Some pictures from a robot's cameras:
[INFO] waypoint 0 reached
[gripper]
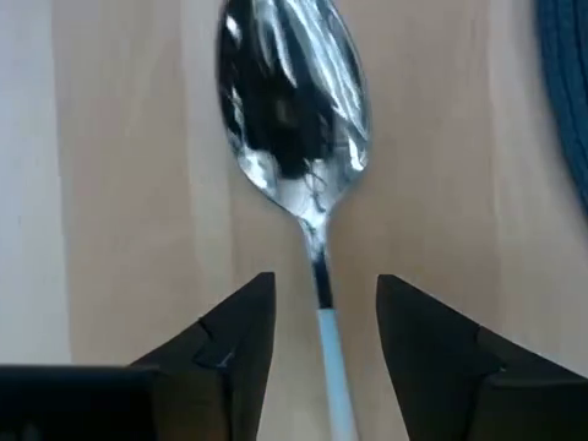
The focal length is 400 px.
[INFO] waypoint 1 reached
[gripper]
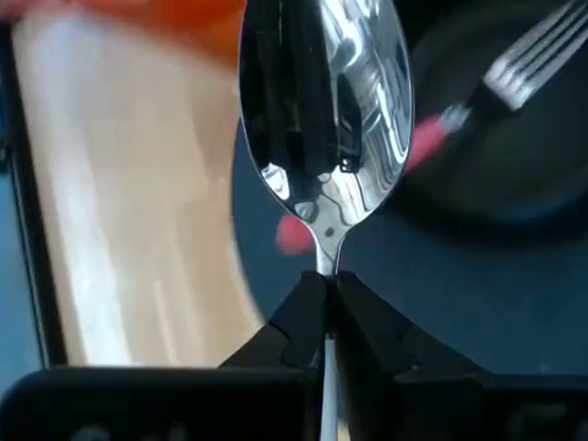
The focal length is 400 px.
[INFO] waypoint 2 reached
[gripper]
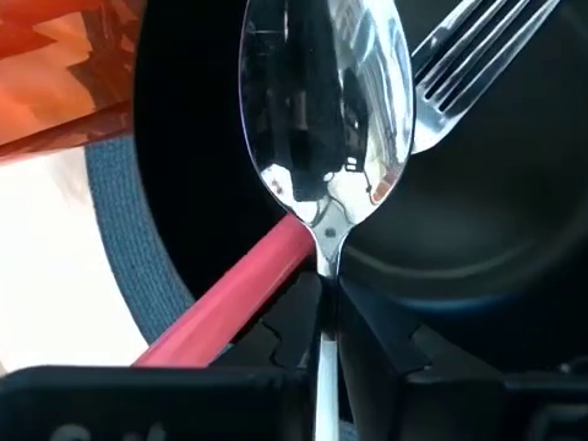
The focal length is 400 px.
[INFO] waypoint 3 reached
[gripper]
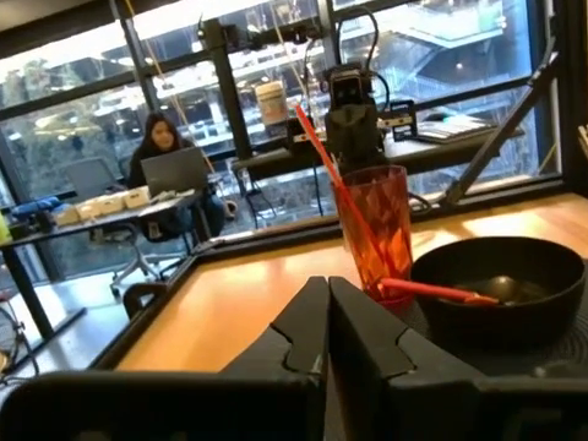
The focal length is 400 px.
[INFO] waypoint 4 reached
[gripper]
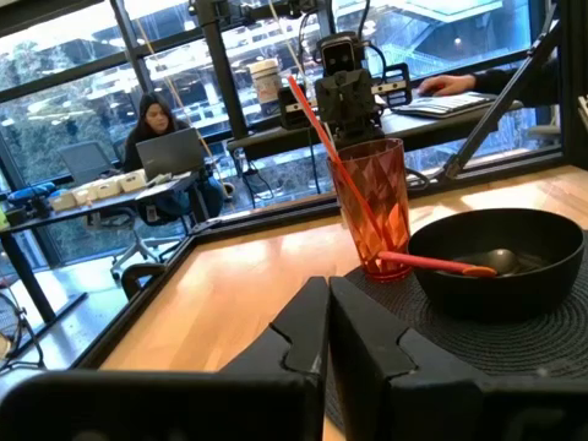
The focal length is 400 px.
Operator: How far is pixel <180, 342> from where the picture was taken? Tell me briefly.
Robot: Roughly 47.0 centimeters.
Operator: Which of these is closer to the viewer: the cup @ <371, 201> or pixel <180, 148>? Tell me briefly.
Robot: The cup @ <371, 201> is in front.
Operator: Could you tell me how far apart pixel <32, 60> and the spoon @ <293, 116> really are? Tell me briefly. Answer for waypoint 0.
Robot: About 9.9 centimeters.
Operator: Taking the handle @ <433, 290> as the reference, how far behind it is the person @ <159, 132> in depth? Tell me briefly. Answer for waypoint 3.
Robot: The person @ <159, 132> sits 207.0 centimeters further back.
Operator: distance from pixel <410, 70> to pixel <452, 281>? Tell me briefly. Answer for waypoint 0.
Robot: My estimate is 6.6 centimeters.
